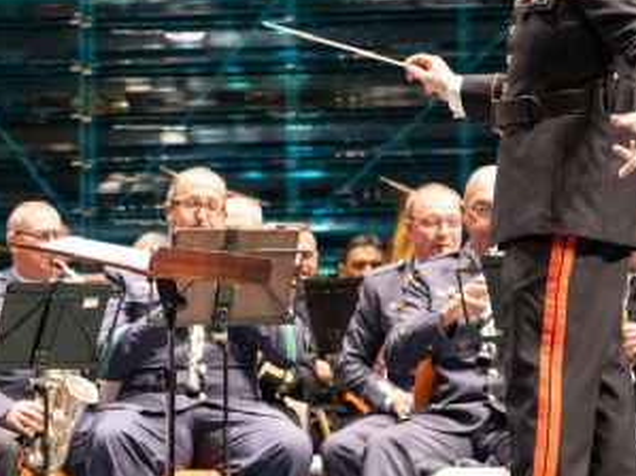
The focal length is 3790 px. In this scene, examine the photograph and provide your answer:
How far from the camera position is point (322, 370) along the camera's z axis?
15.3m

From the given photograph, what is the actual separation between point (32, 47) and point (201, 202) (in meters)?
6.00

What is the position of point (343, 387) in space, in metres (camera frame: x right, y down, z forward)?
(0.09, 0.53, 13.51)

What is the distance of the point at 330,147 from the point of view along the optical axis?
18.5 m

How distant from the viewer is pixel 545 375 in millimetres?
7116

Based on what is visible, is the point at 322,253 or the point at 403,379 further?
the point at 322,253

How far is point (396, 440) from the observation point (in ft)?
40.2

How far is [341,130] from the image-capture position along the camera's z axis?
1850cm

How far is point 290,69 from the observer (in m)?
18.6

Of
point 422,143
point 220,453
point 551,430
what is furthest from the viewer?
point 422,143

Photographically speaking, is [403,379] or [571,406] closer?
[571,406]

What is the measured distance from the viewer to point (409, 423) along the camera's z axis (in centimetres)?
1250

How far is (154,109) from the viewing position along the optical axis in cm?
1864

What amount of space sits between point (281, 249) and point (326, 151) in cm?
687

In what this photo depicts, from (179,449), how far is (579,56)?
557cm

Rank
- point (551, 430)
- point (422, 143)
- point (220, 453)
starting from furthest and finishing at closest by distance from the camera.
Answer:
point (422, 143) → point (220, 453) → point (551, 430)

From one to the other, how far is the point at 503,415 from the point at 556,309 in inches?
215

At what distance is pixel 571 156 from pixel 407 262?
244 inches

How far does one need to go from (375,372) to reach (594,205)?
6.31 meters

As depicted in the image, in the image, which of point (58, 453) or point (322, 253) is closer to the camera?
point (58, 453)

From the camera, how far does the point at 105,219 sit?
1848 cm

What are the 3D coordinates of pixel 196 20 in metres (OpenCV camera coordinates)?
(-0.60, -1.08, 18.69)

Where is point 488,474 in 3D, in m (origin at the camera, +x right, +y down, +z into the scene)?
(0.53, 0.73, 11.69)
